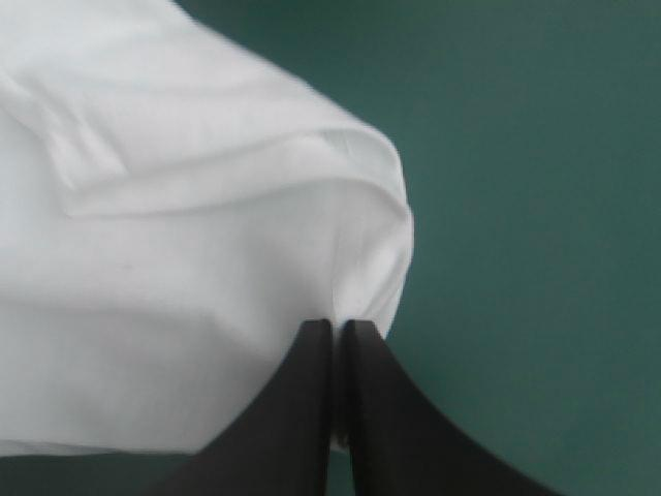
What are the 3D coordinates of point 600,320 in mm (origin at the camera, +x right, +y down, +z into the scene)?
(97, 35, 184)

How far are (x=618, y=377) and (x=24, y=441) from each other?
197 millimetres

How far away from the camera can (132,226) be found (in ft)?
0.519

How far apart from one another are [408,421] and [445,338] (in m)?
0.106

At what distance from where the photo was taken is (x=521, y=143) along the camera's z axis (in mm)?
186

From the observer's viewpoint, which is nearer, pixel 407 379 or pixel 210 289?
pixel 407 379

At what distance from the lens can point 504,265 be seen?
18.3cm

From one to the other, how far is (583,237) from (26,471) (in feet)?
0.664

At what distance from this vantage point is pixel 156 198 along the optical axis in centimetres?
15.8

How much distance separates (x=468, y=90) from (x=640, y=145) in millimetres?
67

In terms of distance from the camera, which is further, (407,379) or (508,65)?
(508,65)

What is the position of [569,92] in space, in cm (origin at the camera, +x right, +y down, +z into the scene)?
(8.8, -4.8, 18.8)

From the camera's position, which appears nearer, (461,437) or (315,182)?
(461,437)

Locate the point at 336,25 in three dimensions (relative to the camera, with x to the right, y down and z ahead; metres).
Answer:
(0.003, -0.071, 0.183)

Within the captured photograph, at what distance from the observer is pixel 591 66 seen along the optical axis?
190mm

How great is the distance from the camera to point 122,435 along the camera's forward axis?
0.157m

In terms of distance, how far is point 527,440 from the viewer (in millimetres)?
179

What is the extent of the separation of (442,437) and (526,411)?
12.4cm

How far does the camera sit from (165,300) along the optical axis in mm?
155

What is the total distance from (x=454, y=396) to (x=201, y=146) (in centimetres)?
11.9

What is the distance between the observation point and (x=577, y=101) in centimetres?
18.9
